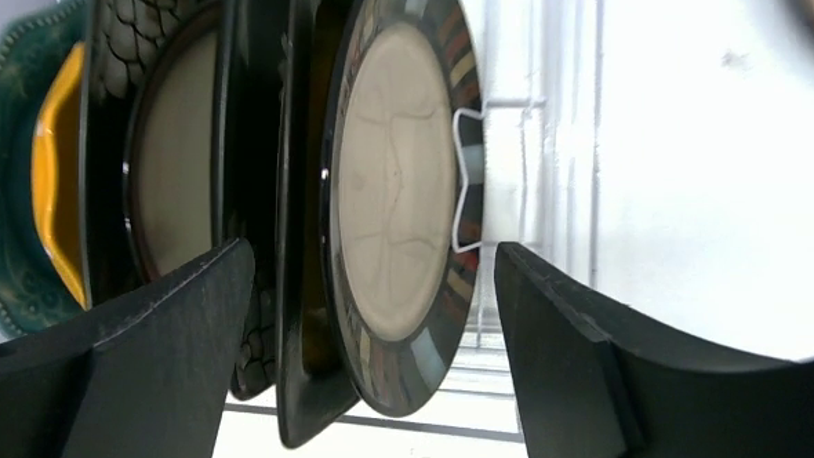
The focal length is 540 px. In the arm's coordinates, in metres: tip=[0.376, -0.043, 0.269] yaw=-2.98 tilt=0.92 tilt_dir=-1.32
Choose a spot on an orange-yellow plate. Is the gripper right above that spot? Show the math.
Orange-yellow plate: at (57, 135)
Spot straight below the gripper: (427, 223)
Error right in the picture ≈ -0.145 m
Error up in the picture ≈ 0.042 m
Picture right, in the arm's axes = (cos(yaw), sin(yaw)) = (cos(-2.98), sin(-2.98)) = (-0.987, -0.161)
Picture up, in the arm's axes = (-sin(yaw), cos(yaw)) = (0.161, -0.987)
Move = error right · picture right + error up · picture up = -0.145 · (-0.987, -0.161) + 0.042 · (0.161, -0.987) = (0.150, -0.018) m
Goal = tip + move = (0.376, -0.043) + (0.150, -0.018) = (0.526, -0.061) m
Distance to move = √(0.150² + (-0.018)²) = 0.151 m
Lined up (within 0.02 m)? 0.151 ≥ 0.02, so no
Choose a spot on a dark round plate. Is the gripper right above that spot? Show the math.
Dark round plate: at (393, 373)
Spot straight below the gripper: (427, 223)
Error right in the picture ≈ -0.005 m
Error up in the picture ≈ -0.063 m
Picture right, in the arm's axes = (cos(yaw), sin(yaw)) = (cos(-2.98), sin(-2.98)) = (-0.987, -0.161)
Picture up, in the arm's axes = (-sin(yaw), cos(yaw)) = (0.161, -0.987)
Move = error right · picture right + error up · picture up = -0.005 · (-0.987, -0.161) + (-0.063) · (0.161, -0.987) = (-0.005, 0.063) m
Goal = tip + move = (0.376, -0.043) + (-0.005, 0.063) = (0.371, 0.020) m
Distance to move = √((-0.005)² + 0.063²) = 0.063 m
Lined up (within 0.02 m)? 0.063 ≥ 0.02, so no
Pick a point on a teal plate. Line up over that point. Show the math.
Teal plate: at (7, 273)
Spot straight below the gripper: (427, 223)
Error right in the picture ≈ -0.185 m
Error up in the picture ≈ -0.020 m
Picture right, in the arm's axes = (cos(yaw), sin(yaw)) = (cos(-2.98), sin(-2.98)) = (-0.987, -0.161)
Picture up, in the arm's axes = (-sin(yaw), cos(yaw)) = (0.161, -0.987)
Move = error right · picture right + error up · picture up = -0.185 · (-0.987, -0.161) + (-0.020) · (0.161, -0.987) = (0.179, 0.050) m
Goal = tip + move = (0.376, -0.043) + (0.179, 0.050) = (0.555, 0.007) m
Distance to move = √(0.179² + 0.050²) = 0.186 m
Lined up before the move (within 0.02 m)? 0.186 ≥ 0.02, so no
